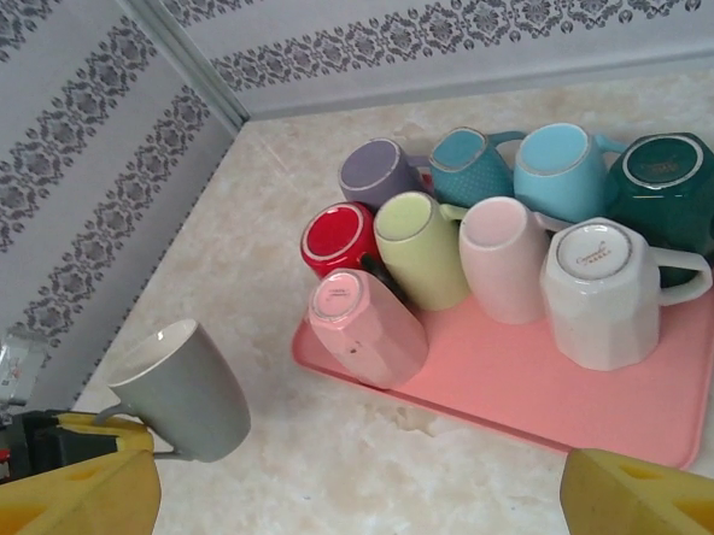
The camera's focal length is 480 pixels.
Once the image is turned upside down by a half-turn rotation, is the white mug seen at 600,289 on the right or left of the pink mug seen at 364,325? Left.
To put the white mug seen at 600,289 on the opposite side of the pink mug seen at 364,325 in the camera's view, should it be moved left or right? Left.
